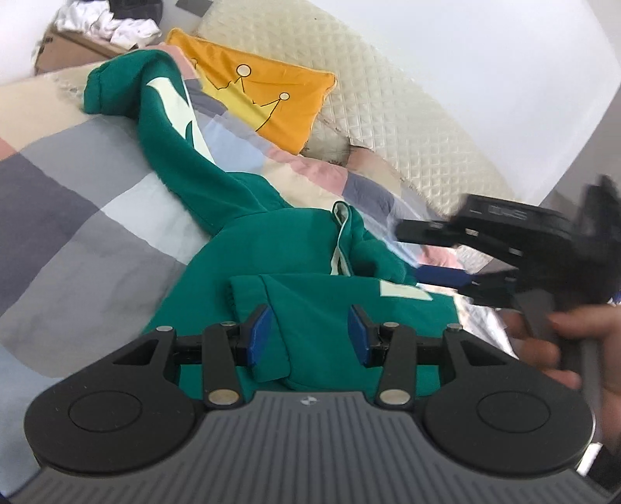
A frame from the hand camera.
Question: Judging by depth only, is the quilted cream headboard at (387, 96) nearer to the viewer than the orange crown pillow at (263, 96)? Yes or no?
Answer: No.

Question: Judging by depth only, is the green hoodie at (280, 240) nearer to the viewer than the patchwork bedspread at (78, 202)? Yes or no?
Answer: No.

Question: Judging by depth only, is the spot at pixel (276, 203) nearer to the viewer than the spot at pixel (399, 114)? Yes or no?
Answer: Yes.

